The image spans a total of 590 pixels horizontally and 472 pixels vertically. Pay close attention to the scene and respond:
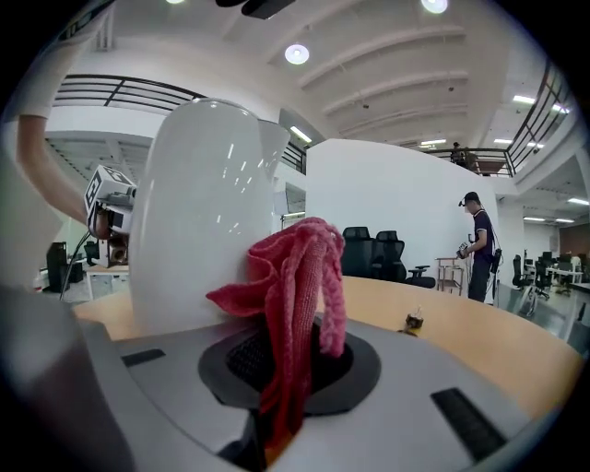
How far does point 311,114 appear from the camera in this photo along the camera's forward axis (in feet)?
11.919

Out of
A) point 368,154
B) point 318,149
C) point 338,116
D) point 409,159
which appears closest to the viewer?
point 409,159

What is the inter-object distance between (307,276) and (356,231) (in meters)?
1.822

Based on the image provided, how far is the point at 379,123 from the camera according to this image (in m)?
3.864

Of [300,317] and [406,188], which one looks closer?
[300,317]

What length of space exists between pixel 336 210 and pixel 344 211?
184 millimetres

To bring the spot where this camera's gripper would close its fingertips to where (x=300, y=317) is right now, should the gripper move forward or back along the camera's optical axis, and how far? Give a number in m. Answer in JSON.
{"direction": "back", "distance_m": 0.042}

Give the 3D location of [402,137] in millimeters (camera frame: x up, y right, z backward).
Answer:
(4268, 4569, -4153)

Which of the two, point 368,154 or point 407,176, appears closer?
point 407,176

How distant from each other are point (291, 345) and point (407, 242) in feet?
8.644

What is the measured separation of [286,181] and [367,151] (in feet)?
5.956

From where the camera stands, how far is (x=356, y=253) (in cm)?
167.3

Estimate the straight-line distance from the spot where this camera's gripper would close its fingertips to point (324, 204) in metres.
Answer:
3.056

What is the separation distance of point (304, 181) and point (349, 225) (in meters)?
1.609

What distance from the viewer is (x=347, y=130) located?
461.6cm

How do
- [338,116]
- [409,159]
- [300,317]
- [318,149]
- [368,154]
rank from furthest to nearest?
[338,116]
[318,149]
[368,154]
[409,159]
[300,317]

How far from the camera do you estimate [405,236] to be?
1.941 meters

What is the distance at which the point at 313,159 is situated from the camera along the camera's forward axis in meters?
3.174

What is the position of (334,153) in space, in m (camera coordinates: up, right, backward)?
(1.967, 0.937, -2.811)

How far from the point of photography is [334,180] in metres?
2.817

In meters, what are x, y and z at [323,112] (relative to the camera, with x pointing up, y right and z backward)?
(4.590, 1.087, -3.954)

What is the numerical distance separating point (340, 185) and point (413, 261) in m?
1.974

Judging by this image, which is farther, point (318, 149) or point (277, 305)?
point (318, 149)

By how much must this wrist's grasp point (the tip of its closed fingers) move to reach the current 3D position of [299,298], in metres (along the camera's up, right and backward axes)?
(0.024, 0.010, 0.041)

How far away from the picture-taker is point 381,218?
220.8 centimetres

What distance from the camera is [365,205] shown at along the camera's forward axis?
2.395 meters
